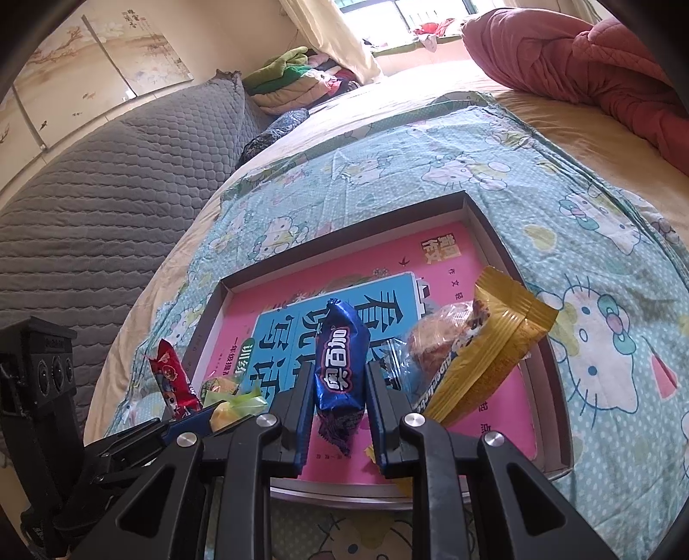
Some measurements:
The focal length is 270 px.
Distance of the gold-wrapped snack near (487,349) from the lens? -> From the lens, the gold-wrapped snack near (487,349) is about 9.2 cm away.
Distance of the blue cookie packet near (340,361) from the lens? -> From the lens, the blue cookie packet near (340,361) is about 12.0 cm away.
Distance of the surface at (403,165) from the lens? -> From the lens, the surface at (403,165) is about 34.9 cm away.
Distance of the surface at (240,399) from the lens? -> From the lens, the surface at (240,399) is about 15.7 cm away.
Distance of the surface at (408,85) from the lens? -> From the lens, the surface at (408,85) is about 76.4 cm away.
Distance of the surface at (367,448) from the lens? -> From the lens, the surface at (367,448) is about 14.0 cm away.
